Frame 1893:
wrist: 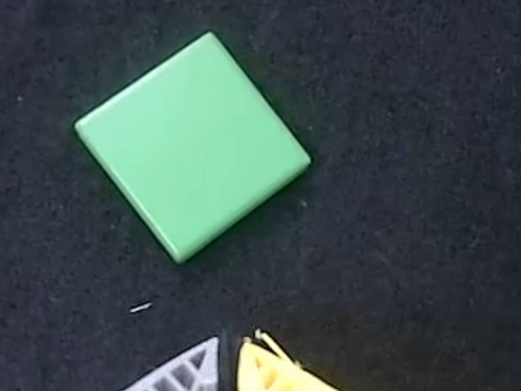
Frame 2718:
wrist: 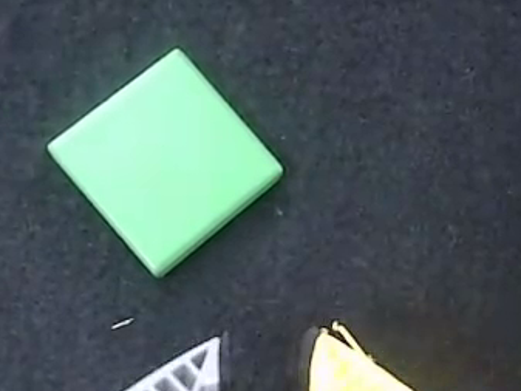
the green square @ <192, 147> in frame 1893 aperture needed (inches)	1.4
